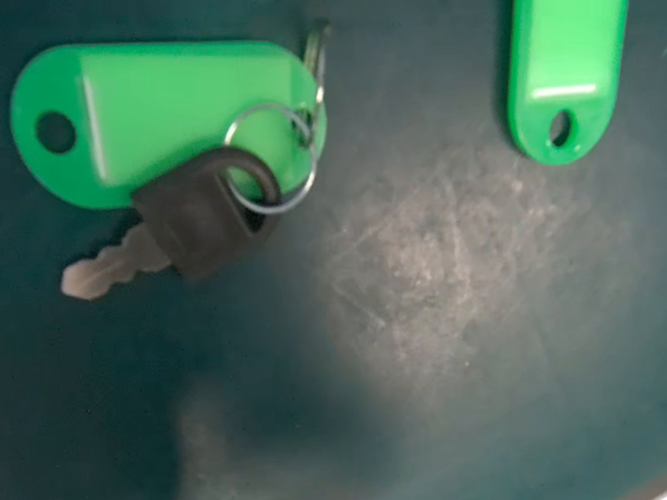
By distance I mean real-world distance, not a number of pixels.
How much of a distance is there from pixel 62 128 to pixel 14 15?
1.5 centimetres

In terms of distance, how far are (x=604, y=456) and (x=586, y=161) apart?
0.072 m

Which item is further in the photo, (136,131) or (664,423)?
(664,423)

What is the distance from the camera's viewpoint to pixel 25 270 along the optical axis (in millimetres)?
98

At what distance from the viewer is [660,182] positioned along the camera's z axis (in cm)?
11.9

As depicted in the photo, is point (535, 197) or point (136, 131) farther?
point (535, 197)

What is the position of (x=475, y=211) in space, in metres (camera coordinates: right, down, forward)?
(0.028, -0.006, 0.112)

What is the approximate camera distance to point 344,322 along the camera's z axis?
112 mm

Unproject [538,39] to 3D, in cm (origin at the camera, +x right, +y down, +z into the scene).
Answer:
(3.5, -3.3, 10.2)

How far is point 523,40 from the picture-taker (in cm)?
10.1

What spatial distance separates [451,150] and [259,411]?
6.2cm

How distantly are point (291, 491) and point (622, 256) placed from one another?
8.8 cm

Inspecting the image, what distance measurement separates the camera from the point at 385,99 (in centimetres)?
10.3

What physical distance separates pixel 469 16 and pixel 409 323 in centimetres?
5.4

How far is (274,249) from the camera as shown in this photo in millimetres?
105

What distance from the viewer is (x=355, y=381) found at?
115 millimetres

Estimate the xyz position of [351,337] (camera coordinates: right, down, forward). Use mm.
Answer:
(4, 18, 113)

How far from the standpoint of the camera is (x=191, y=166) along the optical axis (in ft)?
0.304

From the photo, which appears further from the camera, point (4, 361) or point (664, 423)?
point (664, 423)

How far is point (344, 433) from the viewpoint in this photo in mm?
118

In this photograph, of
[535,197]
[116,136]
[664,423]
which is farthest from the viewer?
[664,423]

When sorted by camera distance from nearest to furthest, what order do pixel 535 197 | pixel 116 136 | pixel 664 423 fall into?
1. pixel 116 136
2. pixel 535 197
3. pixel 664 423
